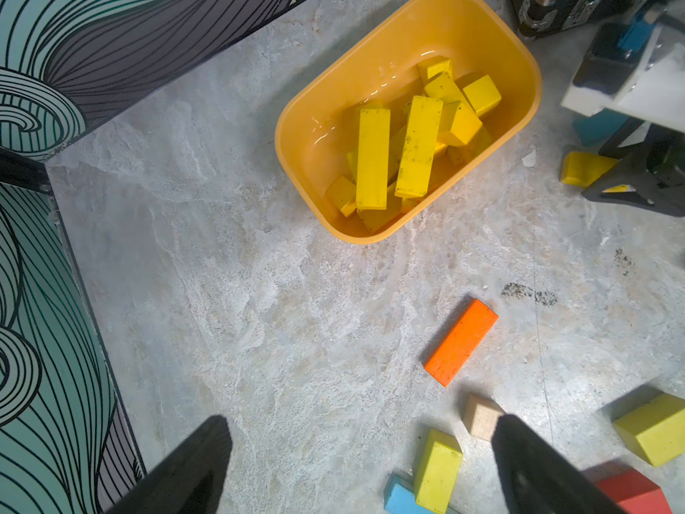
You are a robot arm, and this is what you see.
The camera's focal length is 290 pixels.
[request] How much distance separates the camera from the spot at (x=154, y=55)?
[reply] 392 millimeters
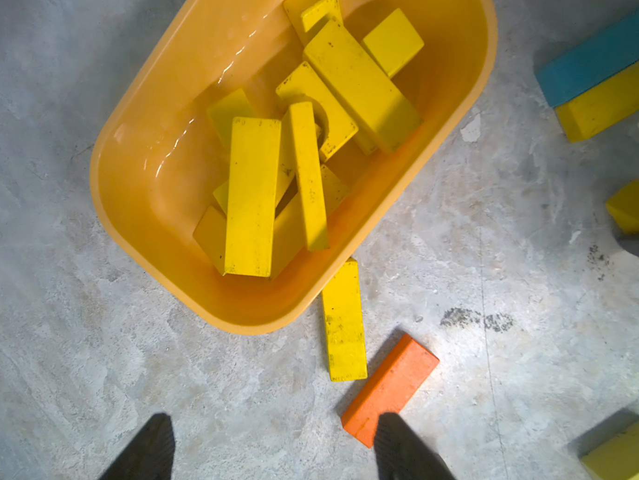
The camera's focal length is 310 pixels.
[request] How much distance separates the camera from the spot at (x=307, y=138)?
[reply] 205 millimeters
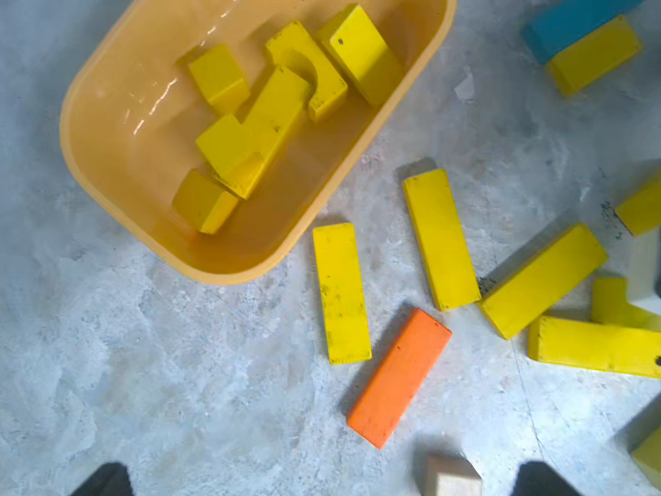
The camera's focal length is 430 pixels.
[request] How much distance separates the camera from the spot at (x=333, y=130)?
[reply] 314 millimeters
